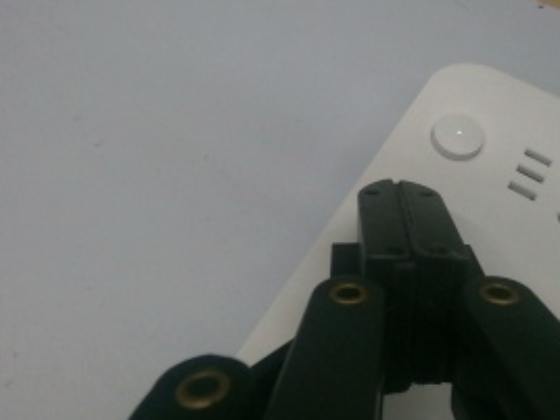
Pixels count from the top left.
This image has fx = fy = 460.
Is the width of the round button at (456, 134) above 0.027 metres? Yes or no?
no
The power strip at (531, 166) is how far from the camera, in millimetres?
126 millimetres
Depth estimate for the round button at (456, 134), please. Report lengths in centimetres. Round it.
13 centimetres
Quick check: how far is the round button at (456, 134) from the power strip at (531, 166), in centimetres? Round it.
2 centimetres
